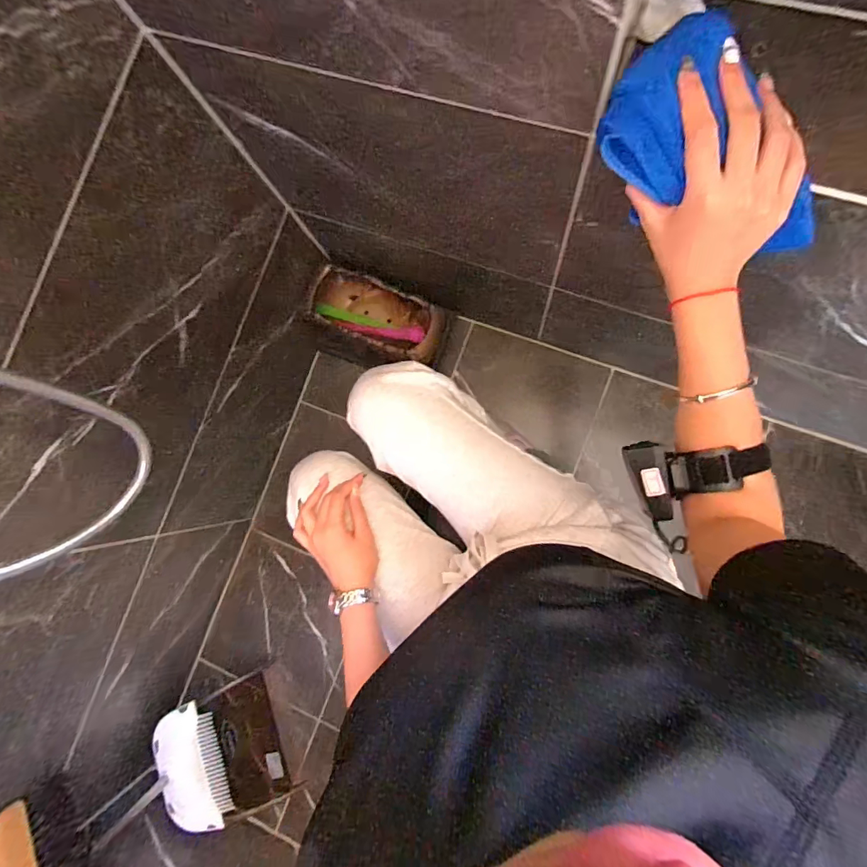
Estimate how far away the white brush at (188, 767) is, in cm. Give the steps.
Edges: (177, 707), (207, 833)
Real size parallel to the image plane ≈ 25.0 cm
Size in pixels = √((207 − 177)² + (833 − 707)²) = 130 px
Focal length ≈ 450 px
Distance = focal length × real size / size in pixels = 450 × 25.0 / 130 = 86.5 cm
